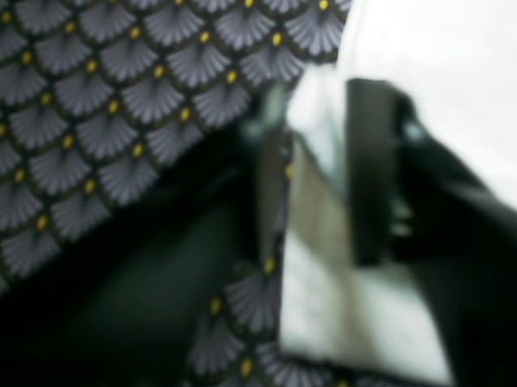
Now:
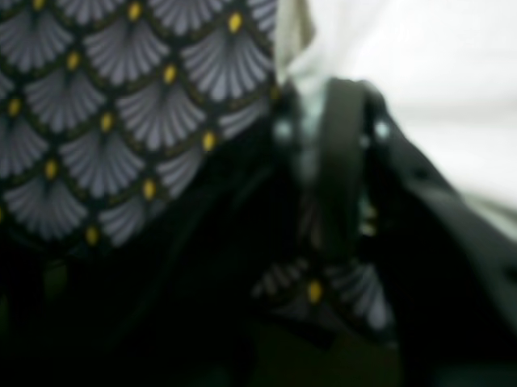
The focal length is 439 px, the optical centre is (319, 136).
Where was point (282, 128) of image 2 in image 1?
on the gripper
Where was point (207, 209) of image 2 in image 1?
on the gripper
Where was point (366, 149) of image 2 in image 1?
on the gripper
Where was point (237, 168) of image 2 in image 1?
on the gripper
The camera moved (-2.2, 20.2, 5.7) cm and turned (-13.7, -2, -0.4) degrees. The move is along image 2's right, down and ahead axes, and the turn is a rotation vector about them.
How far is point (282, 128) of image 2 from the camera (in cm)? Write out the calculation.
Same point in image 1: it moves with the camera, so can't triangulate
Estimated depth: about 9.8 cm
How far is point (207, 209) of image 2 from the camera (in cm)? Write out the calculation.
Same point in image 1: it moves with the camera, so can't triangulate
Estimated depth: about 7.5 cm
